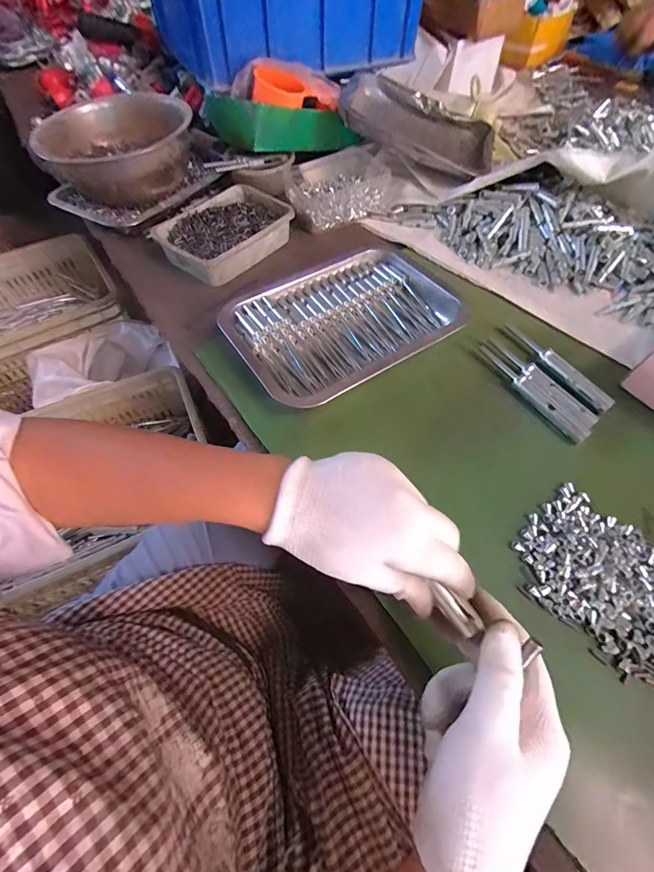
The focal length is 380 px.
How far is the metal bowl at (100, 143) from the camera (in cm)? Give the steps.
Edge pixels: (29, 147), (189, 147)
Actual span ≈ 25.5 cm
Span in pixels = 189 − 29 = 160 px
Depth = focal length × actual span / span in pixels = 380 × 25.5 / 160 = 60.6 cm
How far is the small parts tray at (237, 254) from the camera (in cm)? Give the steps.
Edge pixels: (173, 265), (289, 204)
Actual span ≈ 19.3 cm
Span in pixels = √((289 − 173)² + (265 − 204)²) = 131 px
Depth = focal length × actual span / span in pixels = 380 × 19.3 / 131 = 56.0 cm
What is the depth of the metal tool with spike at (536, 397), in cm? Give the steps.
Edge pixels: (481, 343), (590, 434)
Actual span ≈ 15.2 cm
Span in pixels = √((590 − 481)² + (434 − 343)²) = 142 px
Depth = focal length × actual span / span in pixels = 380 × 15.2 / 142 = 40.7 cm
